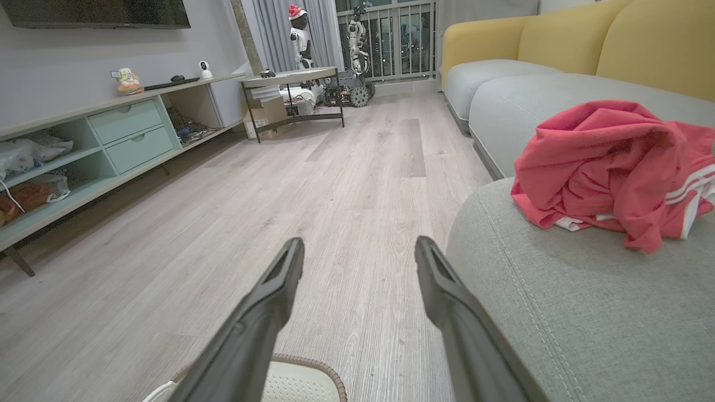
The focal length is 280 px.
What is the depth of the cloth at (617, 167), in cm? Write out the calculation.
Actual span ≈ 14.0 cm
Endpoints: (603, 228), (633, 102)
Span in pixels = √((633 - 603)² + (228 - 102)²) = 130 px
Depth = focal length · actual span / span in pixels = 280 · 14.0 / 130 = 30.2 cm
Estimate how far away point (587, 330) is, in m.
0.243
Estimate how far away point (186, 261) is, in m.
1.005
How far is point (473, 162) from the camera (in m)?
1.456
